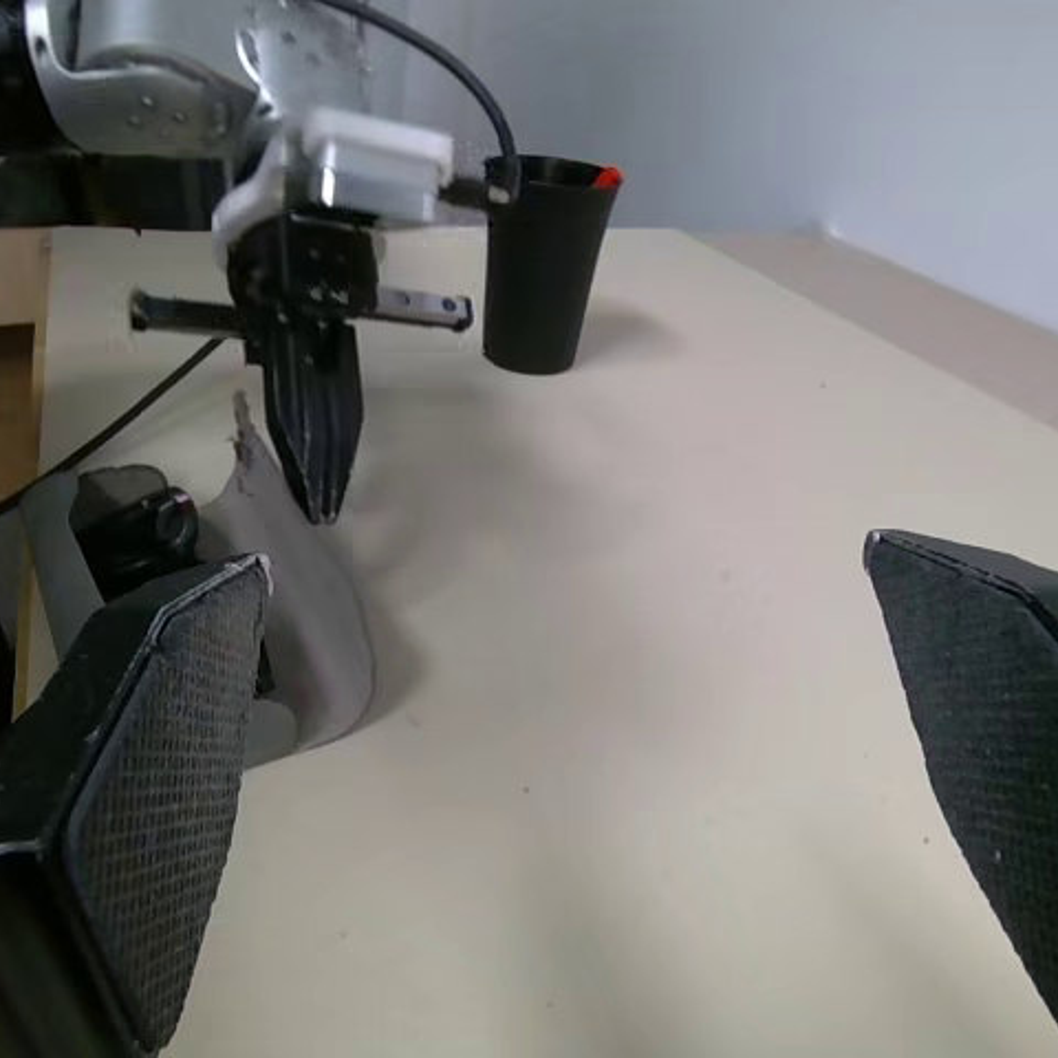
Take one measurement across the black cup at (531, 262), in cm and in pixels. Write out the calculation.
Real span ≈ 6.1 cm
Endpoints: (491, 252), (591, 277)
Span in pixels = √((591 − 491)² + (277 − 252)²) = 103 px
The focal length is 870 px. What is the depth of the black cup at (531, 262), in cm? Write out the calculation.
Depth = focal length × real span / span in pixels = 870 × 6.1 / 103 = 51.5 cm
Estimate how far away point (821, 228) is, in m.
0.94
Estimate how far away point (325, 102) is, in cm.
31.3
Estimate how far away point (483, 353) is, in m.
0.55
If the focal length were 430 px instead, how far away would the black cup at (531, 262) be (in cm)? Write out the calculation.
Depth = focal length × real span / span in pixels = 430 × 6.1 / 103 = 25.5 cm
